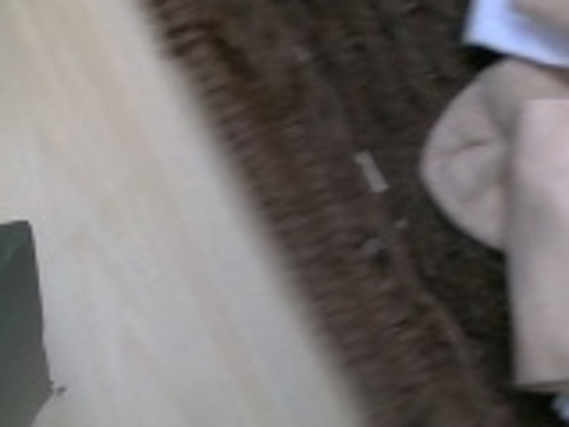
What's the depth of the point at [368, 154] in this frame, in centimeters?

24.8 cm from the camera.

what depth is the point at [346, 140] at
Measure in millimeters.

Roughly 206 mm.

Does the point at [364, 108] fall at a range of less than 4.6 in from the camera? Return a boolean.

False

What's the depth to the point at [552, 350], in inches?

About 7.7 in.

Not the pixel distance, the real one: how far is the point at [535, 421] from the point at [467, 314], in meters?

Roughly 0.036 m in a straight line.

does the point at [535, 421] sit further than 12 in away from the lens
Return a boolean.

False

